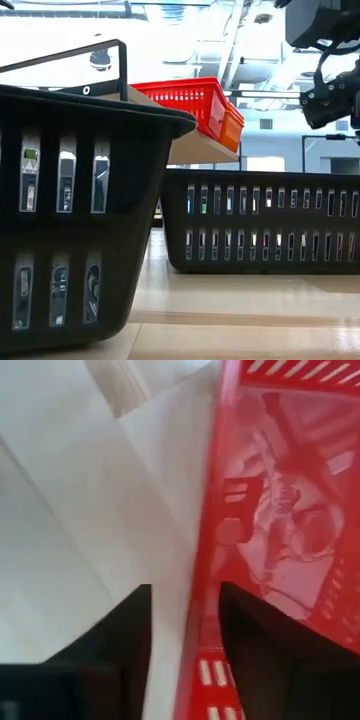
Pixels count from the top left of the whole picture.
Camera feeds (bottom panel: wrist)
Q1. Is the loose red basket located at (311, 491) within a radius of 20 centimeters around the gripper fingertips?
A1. Yes

